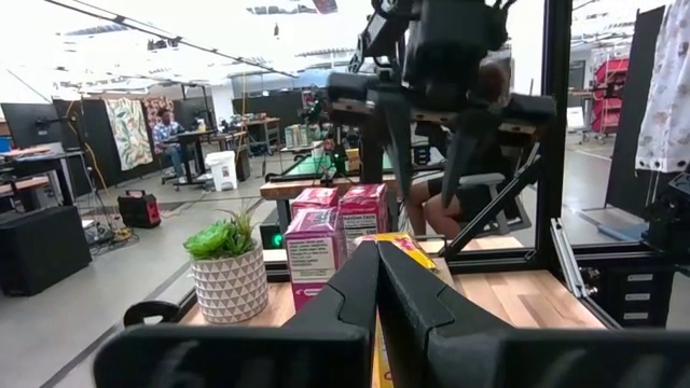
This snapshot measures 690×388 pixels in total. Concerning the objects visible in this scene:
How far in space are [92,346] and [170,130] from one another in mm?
4001

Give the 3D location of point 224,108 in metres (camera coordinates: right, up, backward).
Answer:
(-1.949, 1.414, -5.557)

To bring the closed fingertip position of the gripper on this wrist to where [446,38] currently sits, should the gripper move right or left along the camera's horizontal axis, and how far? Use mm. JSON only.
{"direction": "right", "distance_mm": 60}

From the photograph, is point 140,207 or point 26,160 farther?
point 140,207

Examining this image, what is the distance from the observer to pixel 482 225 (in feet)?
2.333

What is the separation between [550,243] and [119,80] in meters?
6.036

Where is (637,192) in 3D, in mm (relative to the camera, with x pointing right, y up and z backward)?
(2646, 41, -3144)

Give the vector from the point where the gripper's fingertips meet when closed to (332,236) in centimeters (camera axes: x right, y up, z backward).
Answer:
(-2.2, -1.3, -17.5)

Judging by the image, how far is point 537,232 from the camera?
71.5 cm

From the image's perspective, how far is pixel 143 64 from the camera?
5128 millimetres

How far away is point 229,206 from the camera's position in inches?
191.98

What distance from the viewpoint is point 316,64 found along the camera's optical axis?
5231mm

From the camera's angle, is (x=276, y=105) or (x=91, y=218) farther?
(x=276, y=105)

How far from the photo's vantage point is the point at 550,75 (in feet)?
2.059

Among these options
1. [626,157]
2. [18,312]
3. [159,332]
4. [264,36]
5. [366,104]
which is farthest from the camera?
[264,36]

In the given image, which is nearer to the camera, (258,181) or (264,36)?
(264,36)

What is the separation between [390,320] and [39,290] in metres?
3.852

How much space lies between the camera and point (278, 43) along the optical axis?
5157 millimetres

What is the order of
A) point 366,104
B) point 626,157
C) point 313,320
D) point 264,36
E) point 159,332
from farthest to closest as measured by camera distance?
point 264,36, point 626,157, point 366,104, point 313,320, point 159,332

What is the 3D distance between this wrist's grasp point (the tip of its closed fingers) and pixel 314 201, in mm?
276

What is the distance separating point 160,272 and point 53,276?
90.0 cm

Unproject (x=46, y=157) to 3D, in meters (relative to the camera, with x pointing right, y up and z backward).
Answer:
(-3.071, 0.400, -3.535)

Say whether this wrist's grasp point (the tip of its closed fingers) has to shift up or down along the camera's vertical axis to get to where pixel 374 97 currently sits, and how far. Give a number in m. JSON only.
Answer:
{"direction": "up", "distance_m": 0.101}

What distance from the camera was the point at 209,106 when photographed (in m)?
5.505

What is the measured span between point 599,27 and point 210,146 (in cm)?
590.2

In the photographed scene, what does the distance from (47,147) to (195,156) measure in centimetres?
223.1

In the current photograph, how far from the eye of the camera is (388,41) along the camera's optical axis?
46.3 cm
